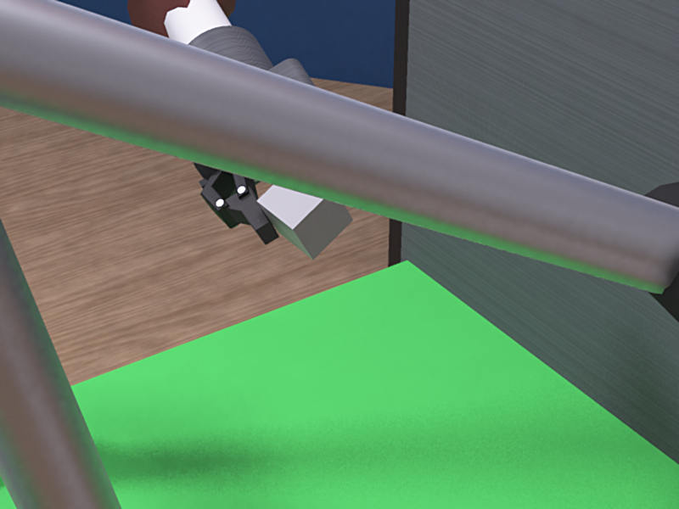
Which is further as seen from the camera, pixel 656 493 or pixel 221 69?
pixel 656 493

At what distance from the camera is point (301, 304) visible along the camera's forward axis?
1.265m

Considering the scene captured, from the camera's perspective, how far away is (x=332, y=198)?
567 mm

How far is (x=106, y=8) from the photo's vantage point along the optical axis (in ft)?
12.385

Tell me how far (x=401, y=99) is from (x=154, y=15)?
65.05 inches

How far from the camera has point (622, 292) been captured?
1055 millimetres

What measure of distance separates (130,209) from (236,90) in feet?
8.339

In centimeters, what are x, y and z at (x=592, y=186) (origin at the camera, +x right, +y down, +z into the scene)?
(12.9, -3.5, 62.4)

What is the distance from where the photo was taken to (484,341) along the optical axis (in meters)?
1.212

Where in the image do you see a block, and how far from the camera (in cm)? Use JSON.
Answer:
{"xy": [305, 218], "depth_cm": 69.1}

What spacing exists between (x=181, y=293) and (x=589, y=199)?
2152mm

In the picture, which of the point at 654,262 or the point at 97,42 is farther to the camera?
the point at 654,262

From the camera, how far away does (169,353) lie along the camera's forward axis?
1.194 metres

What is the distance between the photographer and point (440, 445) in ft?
3.547

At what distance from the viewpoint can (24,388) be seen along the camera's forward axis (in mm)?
564

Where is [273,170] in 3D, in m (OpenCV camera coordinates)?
(-0.029, -0.038, 0.543)

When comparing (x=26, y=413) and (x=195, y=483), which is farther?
(x=195, y=483)

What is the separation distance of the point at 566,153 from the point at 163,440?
436 mm
